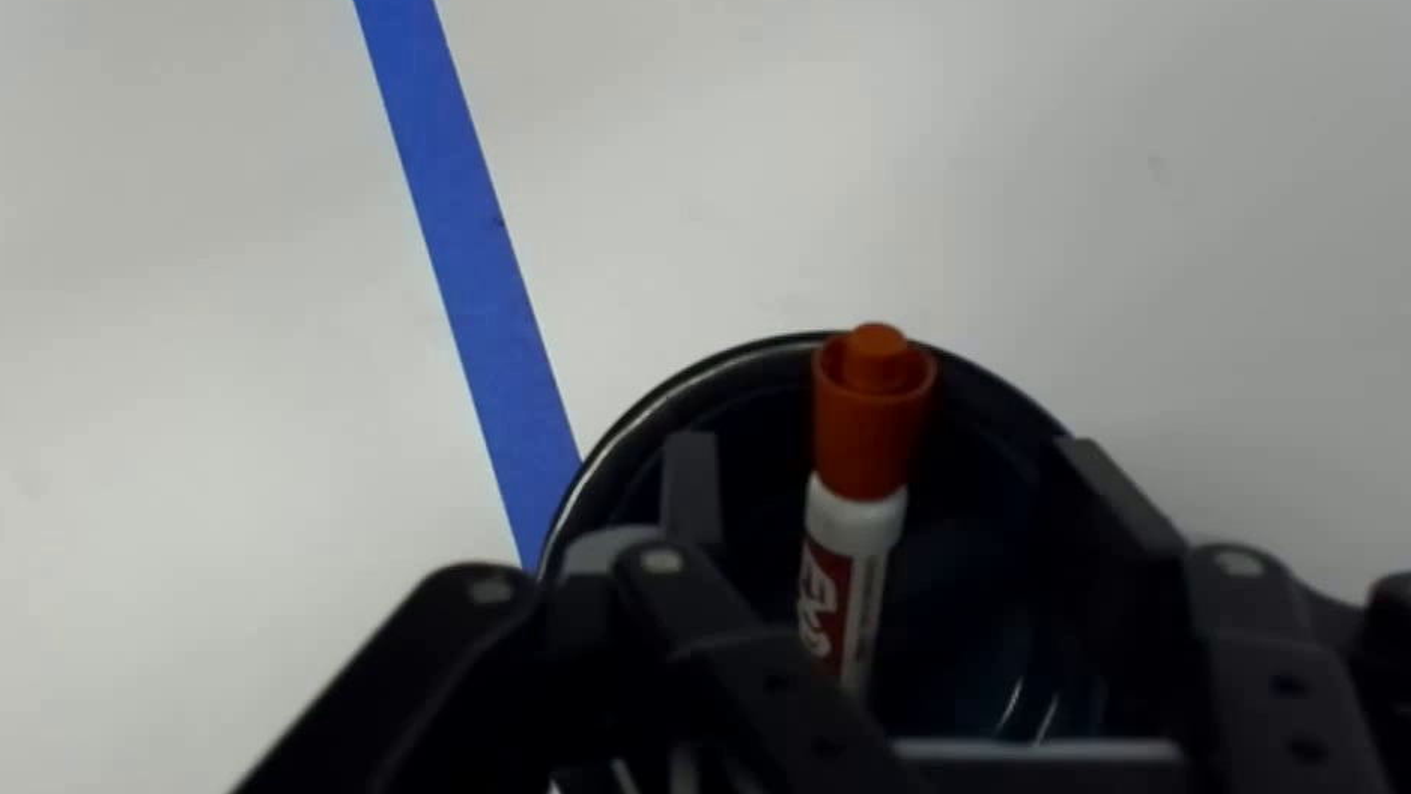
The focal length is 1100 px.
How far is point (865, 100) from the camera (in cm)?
29.4
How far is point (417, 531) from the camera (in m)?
0.299
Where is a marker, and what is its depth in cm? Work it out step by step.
Position in the image: (870, 364)
Edges: (807, 497), (904, 516)
Apparent span = sqrt((904 - 807)^2 + (516 - 497)^2) = 99 px
True span: about 1.6 cm
Distance from the camera = focal length * true span / apparent span = 1100 * 1.6 / 99 = 17.8 cm
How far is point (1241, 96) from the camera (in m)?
0.273
